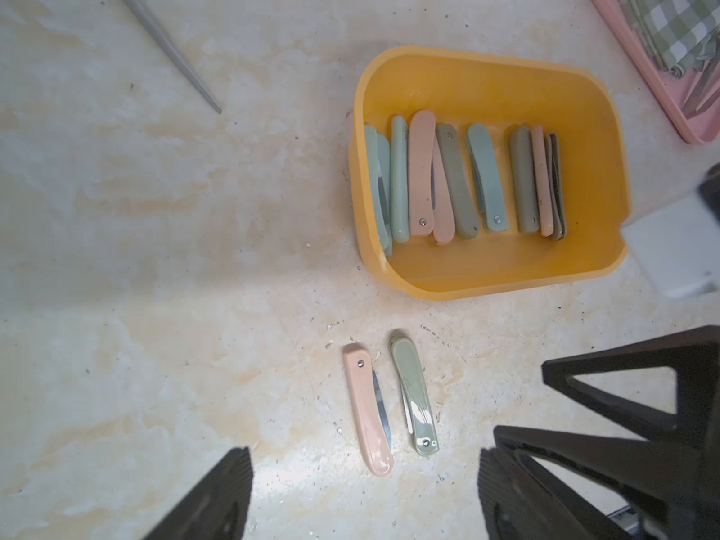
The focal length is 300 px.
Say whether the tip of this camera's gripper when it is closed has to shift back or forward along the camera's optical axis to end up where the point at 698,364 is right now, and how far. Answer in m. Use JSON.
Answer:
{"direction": "forward", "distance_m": 0.034}

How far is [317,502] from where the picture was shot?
9.02 inches

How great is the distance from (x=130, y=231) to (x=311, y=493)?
8.83 inches

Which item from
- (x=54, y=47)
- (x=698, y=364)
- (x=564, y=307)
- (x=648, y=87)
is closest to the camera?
(x=698, y=364)

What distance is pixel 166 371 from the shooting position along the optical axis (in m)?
0.207

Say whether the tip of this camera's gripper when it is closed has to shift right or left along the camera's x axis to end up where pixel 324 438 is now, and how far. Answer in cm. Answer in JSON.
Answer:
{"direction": "left", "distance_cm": 2.6}

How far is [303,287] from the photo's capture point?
24.1 cm

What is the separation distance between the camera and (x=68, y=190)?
19.7 centimetres

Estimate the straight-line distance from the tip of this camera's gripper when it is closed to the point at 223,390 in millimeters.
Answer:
159

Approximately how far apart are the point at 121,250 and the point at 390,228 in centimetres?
19.8

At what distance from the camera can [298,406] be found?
0.232 meters

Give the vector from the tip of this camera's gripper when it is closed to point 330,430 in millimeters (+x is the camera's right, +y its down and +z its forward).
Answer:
(-21, 67, 143)

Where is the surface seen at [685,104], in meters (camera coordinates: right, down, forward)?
(0.410, -0.196, 0.398)

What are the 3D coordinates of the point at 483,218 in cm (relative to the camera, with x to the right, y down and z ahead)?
(11.8, -4.6, 29.3)

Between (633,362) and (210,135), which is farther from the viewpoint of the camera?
(210,135)

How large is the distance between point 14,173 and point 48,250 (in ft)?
0.164

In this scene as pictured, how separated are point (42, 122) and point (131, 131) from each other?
5.1 cm

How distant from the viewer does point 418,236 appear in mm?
271

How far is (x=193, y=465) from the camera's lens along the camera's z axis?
20.6 cm

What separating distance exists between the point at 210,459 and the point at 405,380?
0.156 metres

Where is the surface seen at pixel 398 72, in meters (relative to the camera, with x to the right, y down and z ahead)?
(0.028, -0.134, 0.224)

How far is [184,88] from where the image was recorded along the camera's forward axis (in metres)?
0.224

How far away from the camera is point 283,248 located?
23.8cm

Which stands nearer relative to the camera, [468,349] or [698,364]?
[698,364]

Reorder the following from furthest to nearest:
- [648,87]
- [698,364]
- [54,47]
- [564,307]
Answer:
[648,87] → [564,307] → [54,47] → [698,364]

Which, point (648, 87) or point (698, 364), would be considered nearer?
point (698, 364)

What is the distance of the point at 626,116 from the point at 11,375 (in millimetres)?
613
